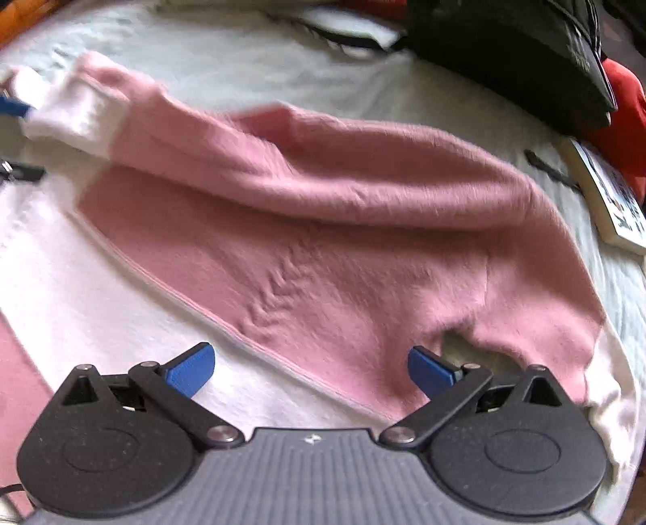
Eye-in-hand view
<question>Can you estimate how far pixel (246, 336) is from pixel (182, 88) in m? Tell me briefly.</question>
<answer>It comes to 0.243m.</answer>
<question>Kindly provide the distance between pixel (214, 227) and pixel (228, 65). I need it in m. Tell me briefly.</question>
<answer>Looks like 0.224m.</answer>
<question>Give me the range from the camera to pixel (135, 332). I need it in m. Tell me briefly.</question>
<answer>Somewhere near 0.145m.</answer>
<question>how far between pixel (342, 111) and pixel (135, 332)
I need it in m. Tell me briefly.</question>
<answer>0.241m</answer>
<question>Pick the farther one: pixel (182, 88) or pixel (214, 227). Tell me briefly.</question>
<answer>I think pixel (182, 88).</answer>
